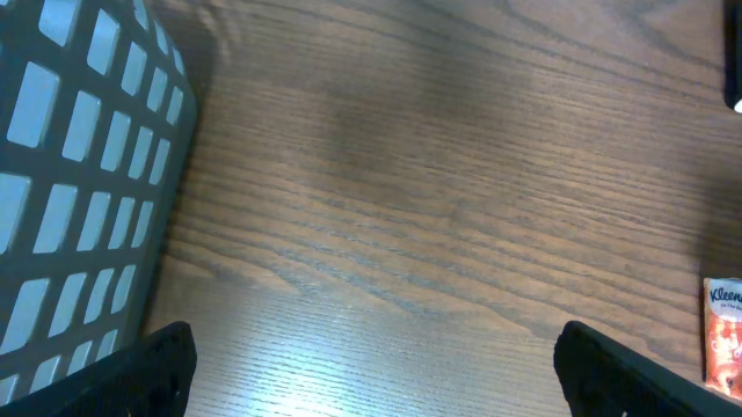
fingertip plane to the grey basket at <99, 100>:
82 mm
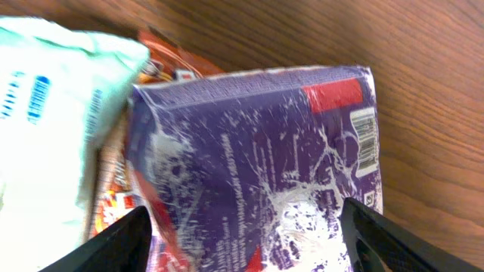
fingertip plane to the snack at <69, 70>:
23 mm
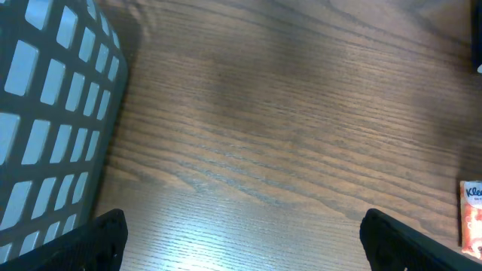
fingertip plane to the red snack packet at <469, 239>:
110 mm
